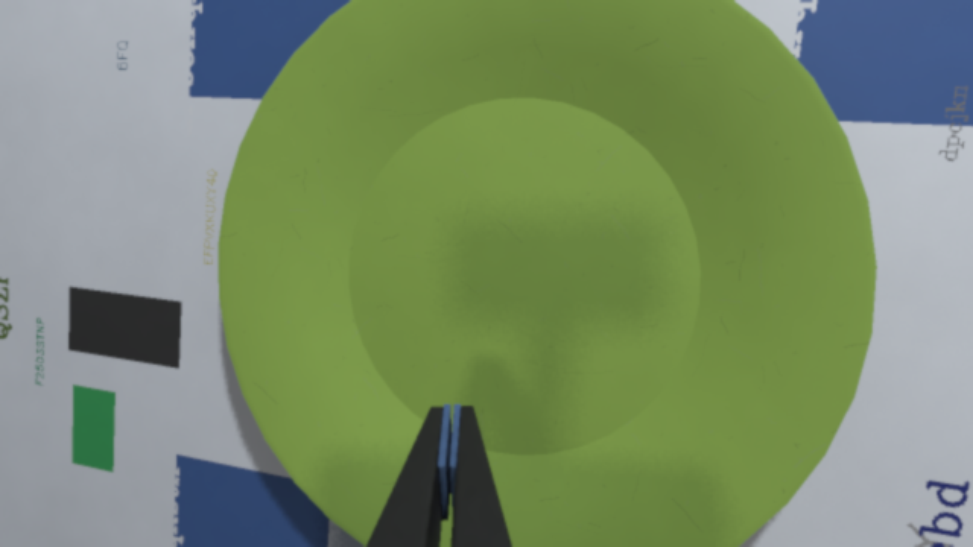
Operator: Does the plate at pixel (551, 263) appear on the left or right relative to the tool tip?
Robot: right
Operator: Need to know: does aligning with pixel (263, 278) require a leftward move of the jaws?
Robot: yes
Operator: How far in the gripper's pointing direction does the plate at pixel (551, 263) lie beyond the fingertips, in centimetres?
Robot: 11.6 cm
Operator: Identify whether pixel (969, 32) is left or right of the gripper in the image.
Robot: right
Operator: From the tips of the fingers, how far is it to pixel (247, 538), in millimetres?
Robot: 220 mm
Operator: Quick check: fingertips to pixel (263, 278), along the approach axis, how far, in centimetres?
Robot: 13.3 cm
